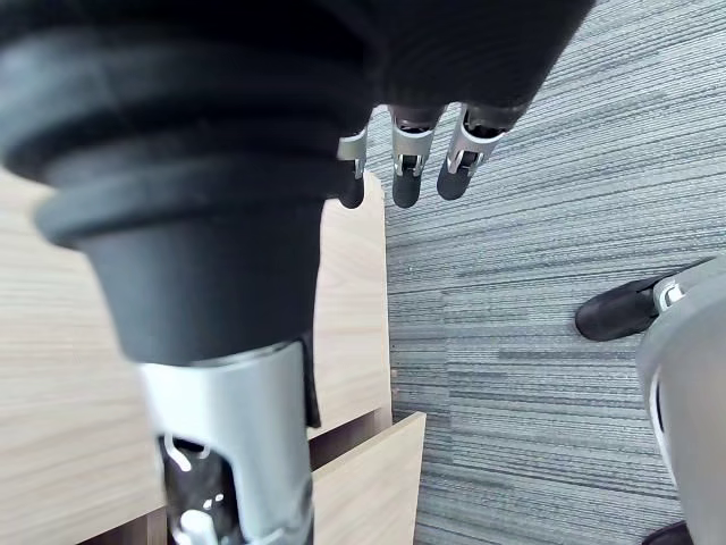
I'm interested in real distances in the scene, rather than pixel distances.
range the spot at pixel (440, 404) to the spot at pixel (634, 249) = 39.5cm
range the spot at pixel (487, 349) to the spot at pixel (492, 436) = 14.7cm
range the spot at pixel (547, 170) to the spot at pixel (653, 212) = 16.3cm
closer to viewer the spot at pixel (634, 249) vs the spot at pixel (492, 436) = The spot at pixel (634, 249)
